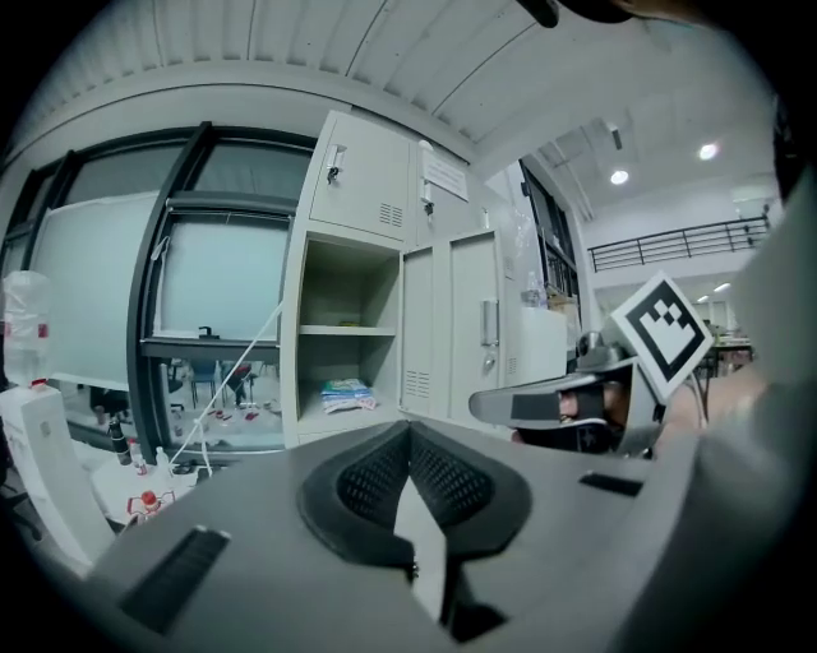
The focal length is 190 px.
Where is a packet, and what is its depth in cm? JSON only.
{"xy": [347, 394], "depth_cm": 45.6}
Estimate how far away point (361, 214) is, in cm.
44.9
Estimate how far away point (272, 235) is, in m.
0.953
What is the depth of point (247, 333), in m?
0.890
